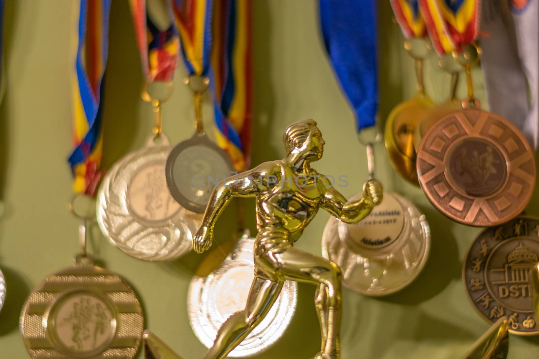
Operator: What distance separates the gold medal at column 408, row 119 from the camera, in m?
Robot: 0.409
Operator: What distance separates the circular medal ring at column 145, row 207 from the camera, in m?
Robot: 0.398
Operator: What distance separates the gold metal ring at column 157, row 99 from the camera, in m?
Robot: 0.415
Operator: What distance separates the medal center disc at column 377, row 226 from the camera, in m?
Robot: 0.393
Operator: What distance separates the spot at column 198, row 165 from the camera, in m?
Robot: 0.390
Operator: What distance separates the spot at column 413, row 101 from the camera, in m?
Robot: 0.412
